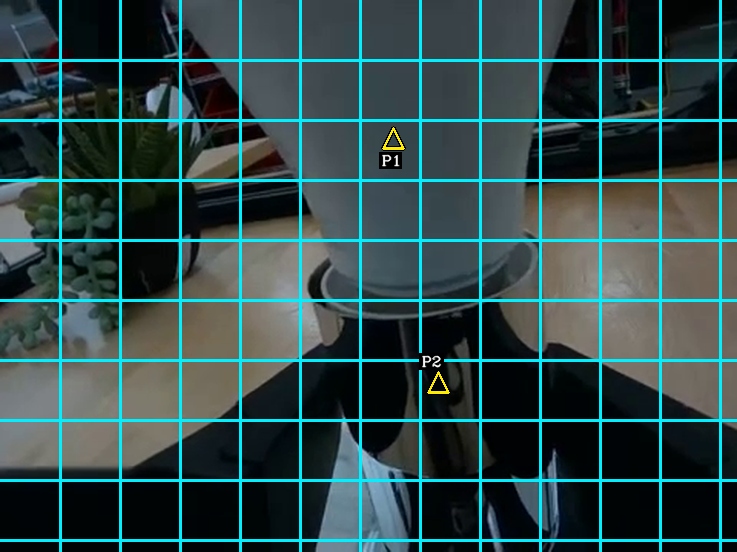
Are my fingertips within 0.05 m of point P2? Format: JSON {"value": true}
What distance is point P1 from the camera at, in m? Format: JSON {"value_m": 0.06}
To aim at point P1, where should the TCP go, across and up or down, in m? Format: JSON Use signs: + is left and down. {"left_m": 0.01, "down_m": -0.05}
